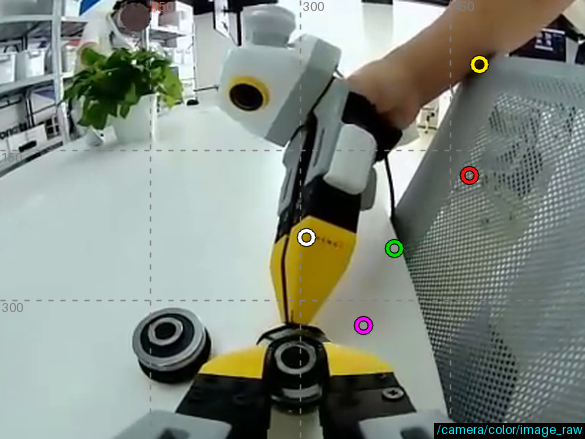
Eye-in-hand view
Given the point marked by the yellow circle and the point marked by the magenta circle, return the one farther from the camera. point marked by the yellow circle
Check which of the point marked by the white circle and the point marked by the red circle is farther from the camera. point marked by the red circle
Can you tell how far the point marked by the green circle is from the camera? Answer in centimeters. 22.8
